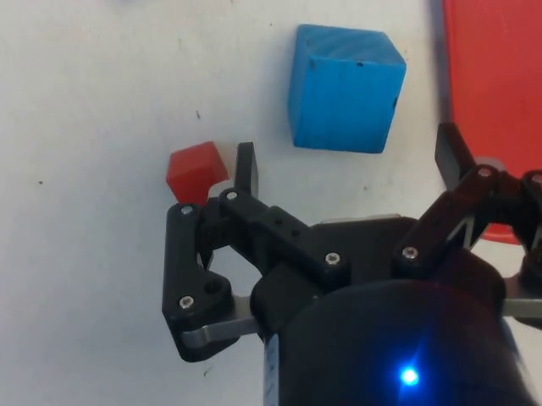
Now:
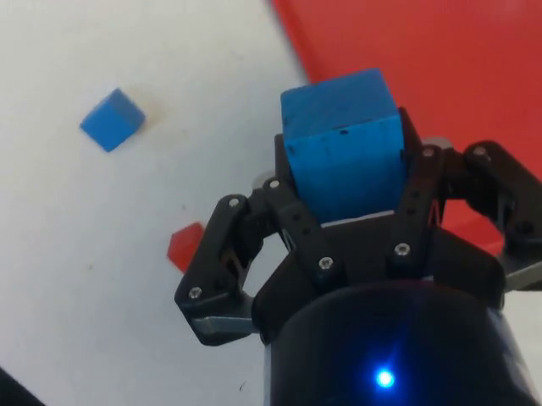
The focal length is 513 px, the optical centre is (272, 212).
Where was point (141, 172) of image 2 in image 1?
[151, 50]
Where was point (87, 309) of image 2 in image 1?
[22, 244]
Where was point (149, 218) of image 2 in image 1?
[144, 124]
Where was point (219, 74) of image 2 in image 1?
out of view
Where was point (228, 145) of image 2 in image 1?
[287, 31]
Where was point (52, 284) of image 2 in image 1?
out of view
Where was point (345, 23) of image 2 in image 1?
out of view
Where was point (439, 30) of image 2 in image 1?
out of view
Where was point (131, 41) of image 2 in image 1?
out of view
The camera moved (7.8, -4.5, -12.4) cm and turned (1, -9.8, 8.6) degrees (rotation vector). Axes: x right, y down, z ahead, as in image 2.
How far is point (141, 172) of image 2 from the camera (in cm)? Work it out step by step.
In image 1: (151, 50)
Lens distortion: small
Corrected for the turn = (151, 50) rotated by (-1, 9.8, -8.6) degrees = (220, 77)
Parallax in y = 77 - 172 = -95 px
Pixels from centre = 77 - 212 = -135 px
Depth = (focal length × move down - pixels from centre × move ahead) / parallax = (513 × (-4.5) - (-135) × (-12.4)) / (-95) = (-2308.5 - 1674) / (-95) = -3982.5 / (-95) = 41.9 cm
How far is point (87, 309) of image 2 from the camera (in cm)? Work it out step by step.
In image 1: (22, 244)
Lens distortion: small
Corrected for the turn = (22, 244) rotated by (-1, 9.8, -8.6) degrees = (130, 279)
Parallax in x = 130 - 87 = 43 px
Pixels from centre = 130 - 272 = -142 px
Depth = (focal length × move right - pixels from centre × move ahead) / parallax = (513 × 7.8 - (-142) × (-12.4)) / 43 = (4001.4 - 1760.8) / 43 = 2240.6 / 43 = 52.1 cm
